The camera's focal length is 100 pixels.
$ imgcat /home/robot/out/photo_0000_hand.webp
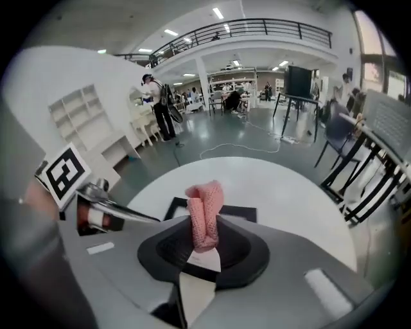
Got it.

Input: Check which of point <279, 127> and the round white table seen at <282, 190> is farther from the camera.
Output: point <279, 127>
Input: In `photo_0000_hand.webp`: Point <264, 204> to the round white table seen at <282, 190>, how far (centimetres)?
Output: ~5.4 centimetres
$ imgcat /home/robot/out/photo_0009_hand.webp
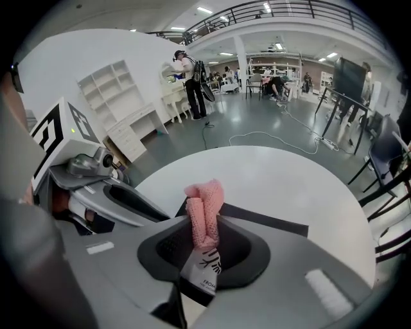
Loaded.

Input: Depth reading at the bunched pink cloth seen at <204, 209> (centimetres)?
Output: ~8.3 centimetres
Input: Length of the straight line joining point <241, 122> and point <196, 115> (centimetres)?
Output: ~110.2 centimetres
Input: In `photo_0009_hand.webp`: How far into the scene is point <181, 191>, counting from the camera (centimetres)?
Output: ~16.1 centimetres
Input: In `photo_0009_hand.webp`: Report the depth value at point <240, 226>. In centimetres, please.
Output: ~7.7 centimetres
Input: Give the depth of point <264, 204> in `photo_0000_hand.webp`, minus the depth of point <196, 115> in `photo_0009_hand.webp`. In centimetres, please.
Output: -198.1 centimetres
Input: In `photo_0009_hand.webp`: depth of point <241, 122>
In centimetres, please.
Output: ~162.8 centimetres
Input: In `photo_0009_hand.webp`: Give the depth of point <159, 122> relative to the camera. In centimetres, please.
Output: ~197.3 centimetres
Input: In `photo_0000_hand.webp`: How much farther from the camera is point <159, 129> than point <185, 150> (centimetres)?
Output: ~73.4 centimetres
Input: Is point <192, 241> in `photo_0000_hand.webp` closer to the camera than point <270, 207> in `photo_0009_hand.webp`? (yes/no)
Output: yes
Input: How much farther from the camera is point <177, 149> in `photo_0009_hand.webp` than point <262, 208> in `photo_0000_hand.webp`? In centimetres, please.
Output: 140.4 centimetres
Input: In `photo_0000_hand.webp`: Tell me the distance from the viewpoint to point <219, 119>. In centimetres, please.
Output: ~272.4 centimetres
